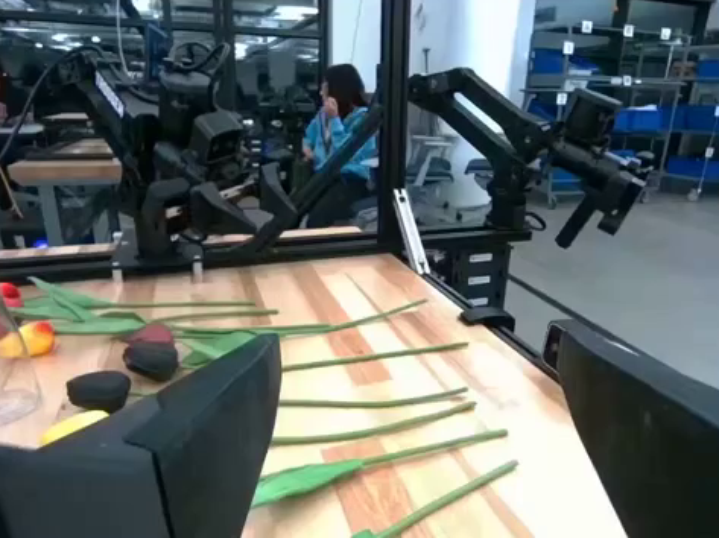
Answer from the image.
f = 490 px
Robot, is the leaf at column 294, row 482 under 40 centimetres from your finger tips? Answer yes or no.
Yes
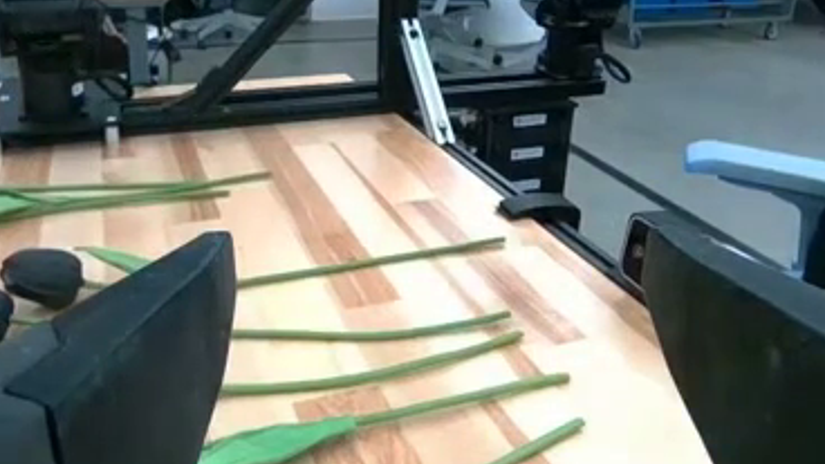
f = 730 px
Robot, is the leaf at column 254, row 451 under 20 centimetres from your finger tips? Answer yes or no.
No
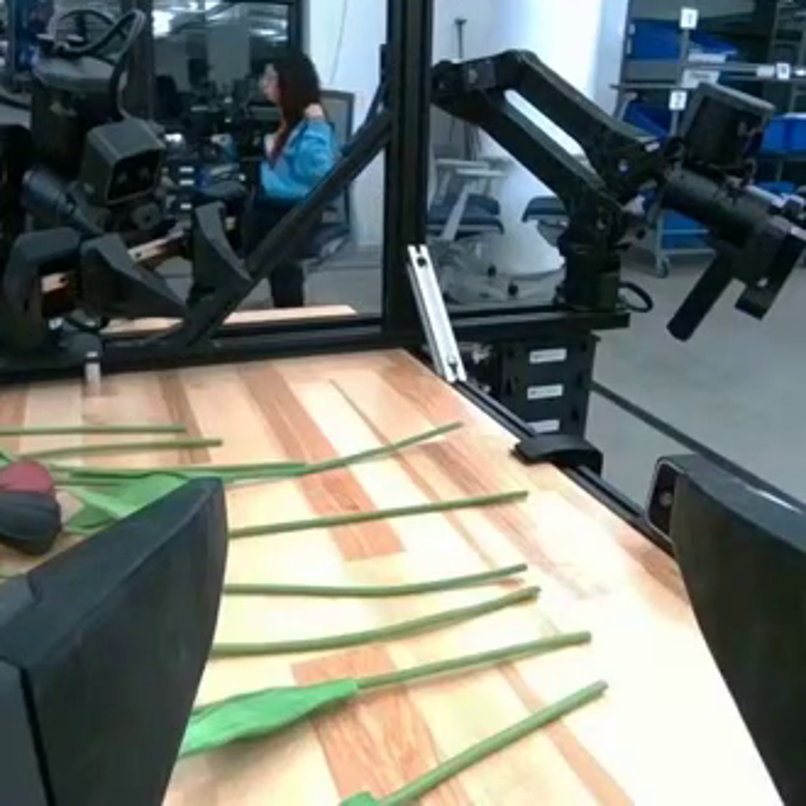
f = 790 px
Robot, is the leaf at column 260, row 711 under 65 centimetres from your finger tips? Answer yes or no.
Yes
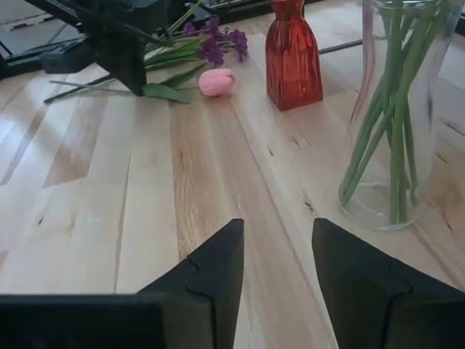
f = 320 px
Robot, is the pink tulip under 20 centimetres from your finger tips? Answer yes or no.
No
